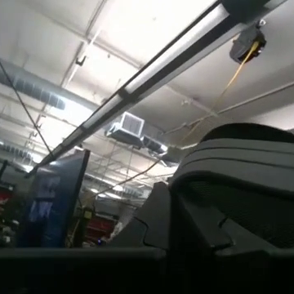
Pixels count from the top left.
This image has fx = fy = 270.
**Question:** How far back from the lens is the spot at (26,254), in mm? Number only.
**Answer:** 35

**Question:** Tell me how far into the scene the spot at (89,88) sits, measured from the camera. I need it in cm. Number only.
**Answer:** 393.5

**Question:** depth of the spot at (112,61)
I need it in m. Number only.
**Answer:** 3.274

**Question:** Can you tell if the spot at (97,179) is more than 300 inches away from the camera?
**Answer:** No.

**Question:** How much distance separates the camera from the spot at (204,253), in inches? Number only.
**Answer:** 2.5

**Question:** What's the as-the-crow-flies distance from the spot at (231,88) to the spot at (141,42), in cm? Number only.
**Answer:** 122.9

